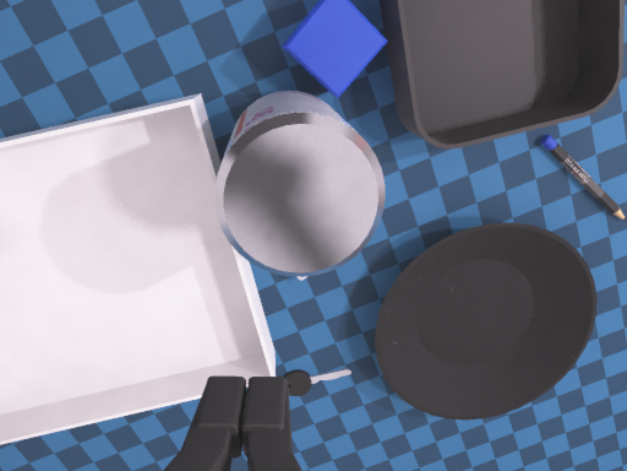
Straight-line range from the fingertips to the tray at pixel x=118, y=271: 9.2 inches.
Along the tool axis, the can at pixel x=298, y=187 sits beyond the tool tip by 4.0 inches.
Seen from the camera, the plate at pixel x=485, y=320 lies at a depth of 14.3 inches.
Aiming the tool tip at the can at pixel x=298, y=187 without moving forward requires 0.4 inches right and 0.3 inches up.
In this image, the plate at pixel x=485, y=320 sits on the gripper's right.
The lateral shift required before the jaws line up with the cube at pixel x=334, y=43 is 1.0 inches right.
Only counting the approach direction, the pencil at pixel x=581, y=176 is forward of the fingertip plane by 8.6 inches.
